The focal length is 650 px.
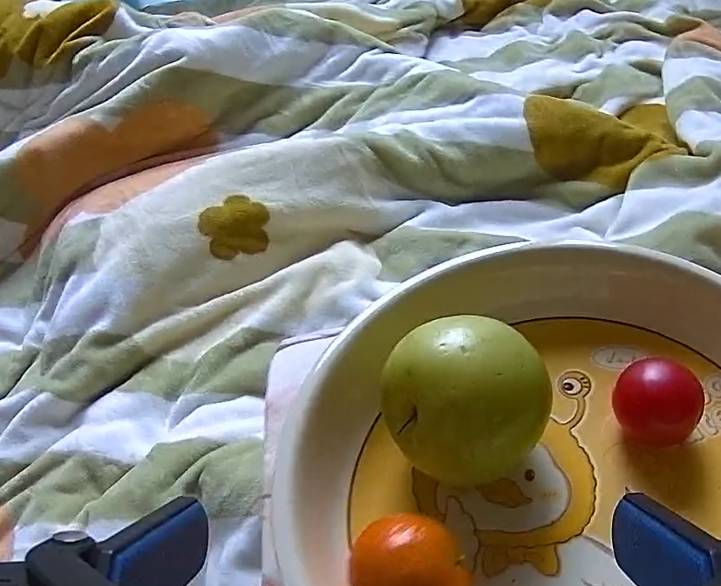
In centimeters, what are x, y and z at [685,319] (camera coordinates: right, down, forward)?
(12.4, 0.8, 22.7)

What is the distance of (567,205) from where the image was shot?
1.939 ft

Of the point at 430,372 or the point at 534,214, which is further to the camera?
the point at 534,214

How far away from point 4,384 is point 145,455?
192 millimetres

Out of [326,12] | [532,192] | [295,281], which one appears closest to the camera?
[295,281]

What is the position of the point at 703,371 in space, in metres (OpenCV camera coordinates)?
(0.130, 0.028, 0.221)

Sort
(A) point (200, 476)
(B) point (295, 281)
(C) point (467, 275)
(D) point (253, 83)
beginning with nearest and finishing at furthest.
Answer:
(C) point (467, 275) < (A) point (200, 476) < (B) point (295, 281) < (D) point (253, 83)

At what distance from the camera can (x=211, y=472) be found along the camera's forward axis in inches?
16.45

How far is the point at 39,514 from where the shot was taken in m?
0.427

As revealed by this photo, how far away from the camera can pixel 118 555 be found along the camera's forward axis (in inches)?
3.99

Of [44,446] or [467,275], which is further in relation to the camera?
[44,446]

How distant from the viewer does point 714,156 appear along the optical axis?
50.6cm

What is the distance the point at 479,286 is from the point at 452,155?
38.9 centimetres

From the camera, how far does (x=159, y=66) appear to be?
26.72 inches

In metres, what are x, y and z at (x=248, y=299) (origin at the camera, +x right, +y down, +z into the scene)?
(-0.095, 0.005, 0.552)

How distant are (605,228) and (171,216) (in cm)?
39.2

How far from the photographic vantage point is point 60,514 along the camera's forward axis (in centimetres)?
42.3

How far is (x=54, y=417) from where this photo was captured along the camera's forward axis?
0.494 metres

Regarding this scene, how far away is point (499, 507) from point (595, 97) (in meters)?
0.641

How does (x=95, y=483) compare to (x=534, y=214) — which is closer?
(x=95, y=483)

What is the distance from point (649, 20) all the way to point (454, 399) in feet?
2.761

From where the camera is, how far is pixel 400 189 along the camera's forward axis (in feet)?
1.991

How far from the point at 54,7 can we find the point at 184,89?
295 mm
